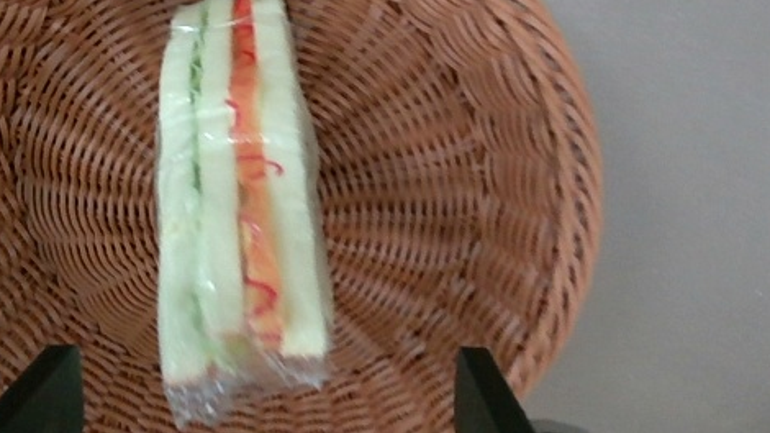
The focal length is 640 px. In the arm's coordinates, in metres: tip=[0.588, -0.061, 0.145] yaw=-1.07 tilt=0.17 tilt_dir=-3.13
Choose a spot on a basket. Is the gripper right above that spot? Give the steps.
Basket: pixel (12, 104)
Going straight down, the gripper lands at: (285, 305)
Gap right in the picture: about -0.137 m
Gap up in the picture: about 0.033 m
Picture right, in the arm's axes = (cos(yaw), sin(yaw)) = (cos(-1.07), sin(-1.07)) = (0.480, -0.877)
Picture up, in the arm's axes = (-sin(yaw), cos(yaw)) = (0.877, 0.480)
Move = gap right * picture right + gap up * picture up = -0.137 * (0.480, -0.877) + 0.033 * (0.877, 0.480) = (-0.037, 0.136) m
Goal = tip + move = (0.588, -0.061) + (-0.037, 0.136) = (0.551, 0.075) m
Length of the move = sqrt((-0.037)^2 + 0.136^2) = 0.141 m
Lined up (within 0.02 m)? 0.141 >= 0.02, so no
